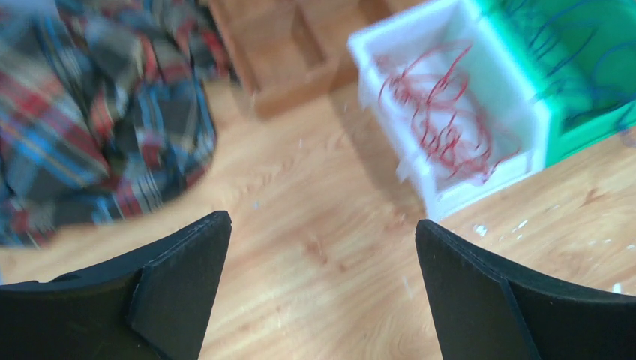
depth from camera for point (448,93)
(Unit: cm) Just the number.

35.1

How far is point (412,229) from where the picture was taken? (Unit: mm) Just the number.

331

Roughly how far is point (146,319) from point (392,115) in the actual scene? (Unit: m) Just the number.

0.236

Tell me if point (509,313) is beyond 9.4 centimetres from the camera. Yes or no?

no

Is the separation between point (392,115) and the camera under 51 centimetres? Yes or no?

yes

